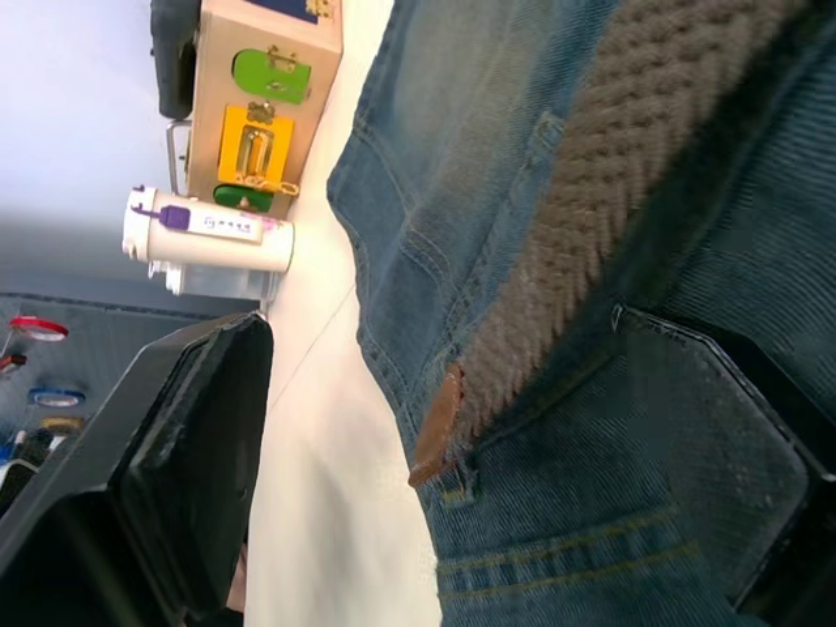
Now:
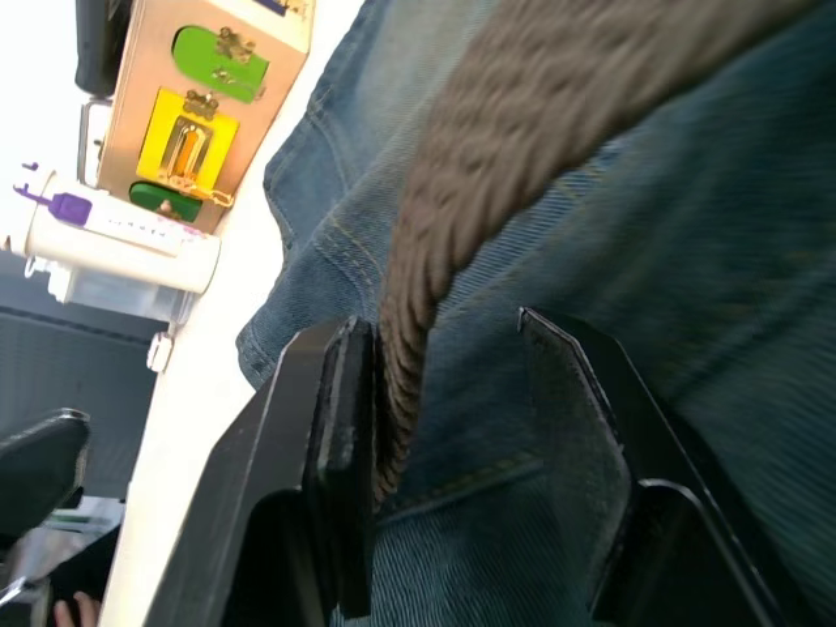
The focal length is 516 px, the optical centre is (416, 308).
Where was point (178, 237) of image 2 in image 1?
[259, 227]
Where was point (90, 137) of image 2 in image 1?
[176, 154]
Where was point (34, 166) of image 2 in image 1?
[142, 188]
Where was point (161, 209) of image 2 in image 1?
[241, 205]
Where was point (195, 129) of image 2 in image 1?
[259, 134]
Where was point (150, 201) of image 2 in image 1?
[231, 200]
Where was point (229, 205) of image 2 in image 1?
[295, 193]
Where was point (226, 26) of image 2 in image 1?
[272, 44]
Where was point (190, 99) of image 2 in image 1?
[251, 110]
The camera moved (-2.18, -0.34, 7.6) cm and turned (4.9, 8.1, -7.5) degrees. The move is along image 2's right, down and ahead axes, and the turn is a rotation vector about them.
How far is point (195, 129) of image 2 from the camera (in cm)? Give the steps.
Match in image 1: (259, 134)
Lens distortion: small
Without the rotation = (259, 134) rotated by (-4.9, -8.1, 7.5) degrees = (203, 150)
Parallax in y = 150 - 129 = 21 px
Pixels from centre = 150 - 308 = -158 px
Depth = (focal length * move down - pixels from centre * move ahead) / parallax = (516 * (-0.34) - (-158) * 7.6) / 21 = (-175.44 - (-1200.8)) / 21 = 1025.36 / 21 = 48.8 cm
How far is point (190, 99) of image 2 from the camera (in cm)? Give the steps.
Match in image 1: (251, 110)
Lens distortion: small
Without the rotation = (251, 110) rotated by (-4.9, -8.1, 7.5) degrees = (199, 125)
Parallax in y = 125 - 99 = 26 px
Pixels from centre = 125 - 308 = -183 px
Depth = (focal length * move down - pixels from centre * move ahead) / parallax = (516 * (-0.34) - (-183) * 7.6) / 26 = (-175.44 - (-1390.8)) / 26 = 1215.36 / 26 = 46.7 cm
